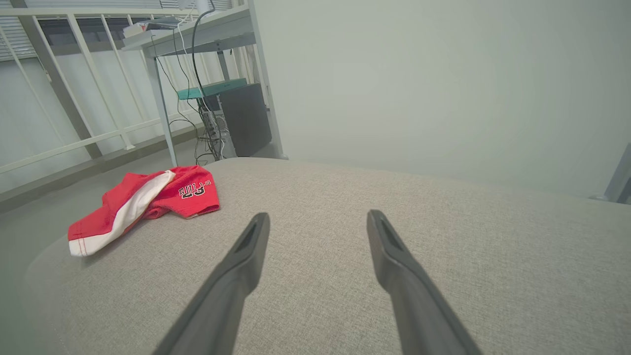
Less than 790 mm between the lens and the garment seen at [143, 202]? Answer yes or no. yes
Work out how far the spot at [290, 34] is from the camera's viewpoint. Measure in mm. about 755 mm
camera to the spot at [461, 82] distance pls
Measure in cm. about 57.8 cm
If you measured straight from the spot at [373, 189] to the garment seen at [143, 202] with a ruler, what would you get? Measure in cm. about 37.4 cm
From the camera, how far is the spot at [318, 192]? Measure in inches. about 16.1 in
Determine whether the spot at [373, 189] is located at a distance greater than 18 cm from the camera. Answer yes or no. yes
